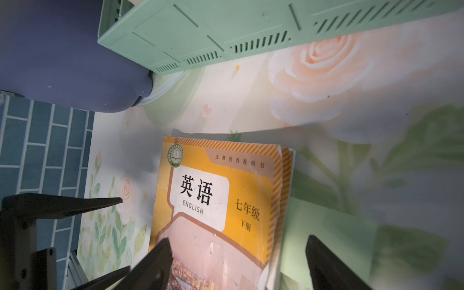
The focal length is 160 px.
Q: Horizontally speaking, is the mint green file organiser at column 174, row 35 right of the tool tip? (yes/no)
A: No.
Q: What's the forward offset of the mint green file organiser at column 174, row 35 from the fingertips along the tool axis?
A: 13.1 centimeters.
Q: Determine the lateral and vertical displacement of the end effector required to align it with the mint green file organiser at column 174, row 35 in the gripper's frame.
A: 6.0 centimeters to the left / 11.0 centimeters up.
